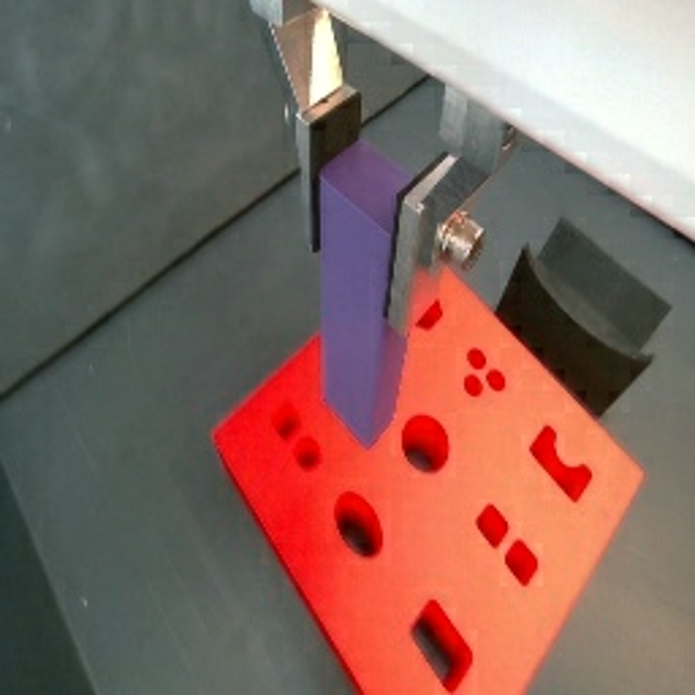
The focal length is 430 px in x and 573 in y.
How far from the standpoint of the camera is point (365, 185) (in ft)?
0.45

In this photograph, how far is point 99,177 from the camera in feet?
1.27

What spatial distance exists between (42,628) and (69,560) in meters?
0.04

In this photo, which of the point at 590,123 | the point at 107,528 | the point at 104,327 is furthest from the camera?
the point at 104,327

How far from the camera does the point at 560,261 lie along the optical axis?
1.443 feet

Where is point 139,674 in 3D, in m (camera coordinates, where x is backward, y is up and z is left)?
(-0.287, -0.166, 0.136)

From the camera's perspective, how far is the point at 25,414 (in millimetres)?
361

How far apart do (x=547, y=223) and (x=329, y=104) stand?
1.383 ft

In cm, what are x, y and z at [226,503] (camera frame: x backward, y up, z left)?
(-33.7, -9.1, 8.9)

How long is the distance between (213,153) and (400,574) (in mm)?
352

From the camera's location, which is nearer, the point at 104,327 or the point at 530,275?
the point at 530,275

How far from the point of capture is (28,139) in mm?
359

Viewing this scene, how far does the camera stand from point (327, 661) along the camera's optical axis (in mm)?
295

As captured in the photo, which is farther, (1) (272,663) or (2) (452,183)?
(1) (272,663)

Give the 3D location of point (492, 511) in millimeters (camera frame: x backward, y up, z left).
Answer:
(-299, -85, -108)

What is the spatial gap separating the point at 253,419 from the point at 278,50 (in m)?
0.22

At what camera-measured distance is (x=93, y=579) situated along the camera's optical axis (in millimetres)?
310

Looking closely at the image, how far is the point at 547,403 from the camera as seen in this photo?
0.33 meters

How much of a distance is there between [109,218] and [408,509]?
1.086 feet

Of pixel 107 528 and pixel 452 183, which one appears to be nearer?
pixel 452 183

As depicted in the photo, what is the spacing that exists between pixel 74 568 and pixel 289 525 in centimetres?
16.9

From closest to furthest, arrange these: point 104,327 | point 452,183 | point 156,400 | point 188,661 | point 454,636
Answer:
point 452,183 → point 454,636 → point 188,661 → point 156,400 → point 104,327

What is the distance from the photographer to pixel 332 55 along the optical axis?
13.2 cm
